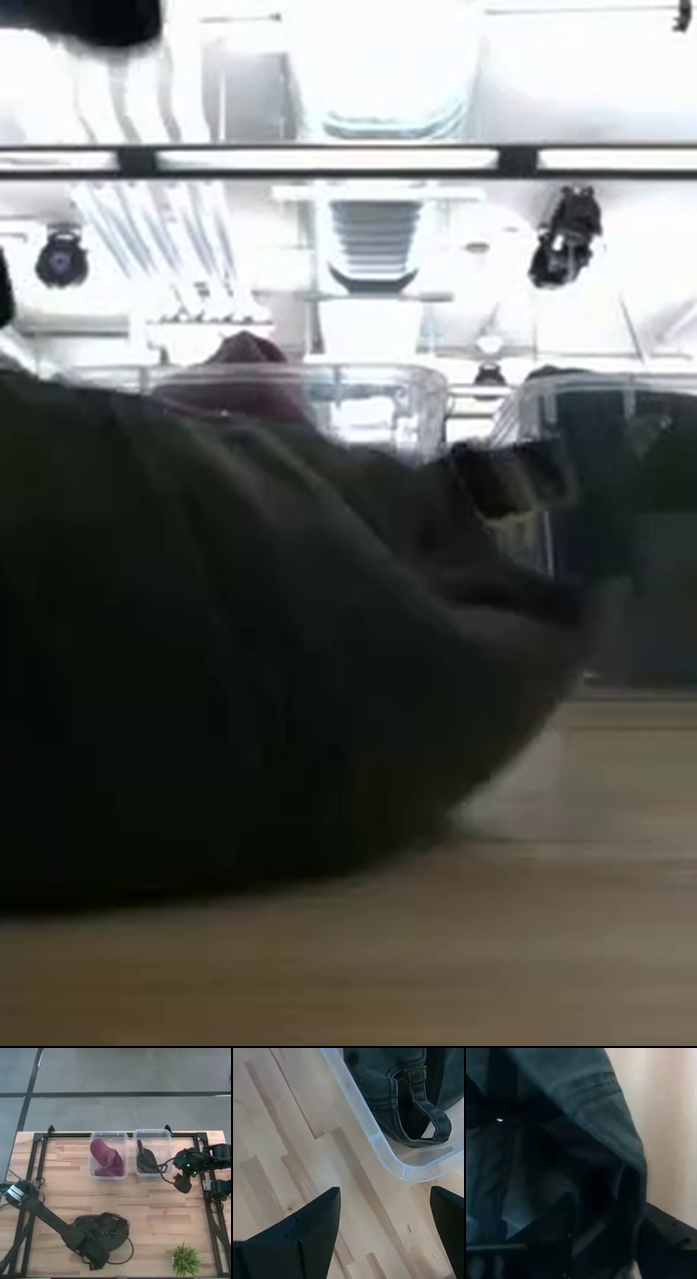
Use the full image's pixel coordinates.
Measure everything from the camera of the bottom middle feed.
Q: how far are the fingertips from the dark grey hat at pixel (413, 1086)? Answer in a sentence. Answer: Right now, the dark grey hat at pixel (413, 1086) is 0.145 m from the gripper tips.
